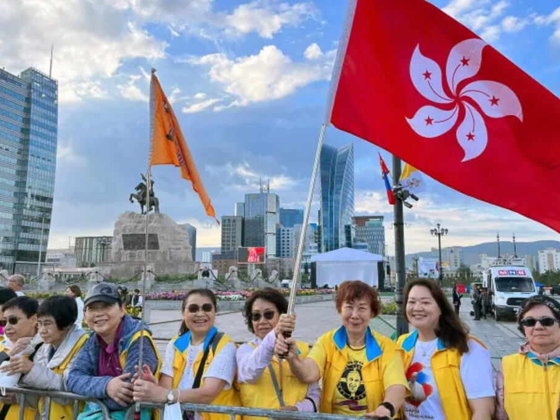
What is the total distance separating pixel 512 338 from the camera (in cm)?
1245

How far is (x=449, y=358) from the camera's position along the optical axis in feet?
8.94

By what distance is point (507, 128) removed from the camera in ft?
12.3

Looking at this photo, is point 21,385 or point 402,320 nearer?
point 21,385

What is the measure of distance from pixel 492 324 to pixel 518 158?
1479cm

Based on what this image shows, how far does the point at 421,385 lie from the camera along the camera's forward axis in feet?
9.01

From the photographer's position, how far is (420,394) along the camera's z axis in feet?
8.94

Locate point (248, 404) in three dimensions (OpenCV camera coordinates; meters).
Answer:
(-0.21, 1.28, 2.92)

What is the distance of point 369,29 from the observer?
380cm

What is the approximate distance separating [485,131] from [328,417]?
271 centimetres

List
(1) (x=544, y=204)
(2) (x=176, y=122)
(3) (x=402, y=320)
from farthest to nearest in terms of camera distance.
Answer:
(3) (x=402, y=320)
(2) (x=176, y=122)
(1) (x=544, y=204)

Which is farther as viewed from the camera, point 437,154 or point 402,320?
point 402,320

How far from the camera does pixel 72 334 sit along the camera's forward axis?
3363 millimetres

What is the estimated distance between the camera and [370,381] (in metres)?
2.73

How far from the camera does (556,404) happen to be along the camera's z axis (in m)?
2.49

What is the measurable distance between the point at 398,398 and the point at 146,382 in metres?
1.45

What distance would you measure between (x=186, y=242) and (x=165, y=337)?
24394 mm

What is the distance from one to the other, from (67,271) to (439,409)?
2915 inches

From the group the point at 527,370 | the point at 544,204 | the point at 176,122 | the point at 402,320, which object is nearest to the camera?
the point at 527,370

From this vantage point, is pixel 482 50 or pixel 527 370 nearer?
pixel 527 370

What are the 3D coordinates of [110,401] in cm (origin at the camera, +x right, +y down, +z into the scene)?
(-104, 119, 276)

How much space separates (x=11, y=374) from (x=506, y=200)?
3.86m

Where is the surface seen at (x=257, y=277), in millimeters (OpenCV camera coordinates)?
(-1960, 5994, 39444)
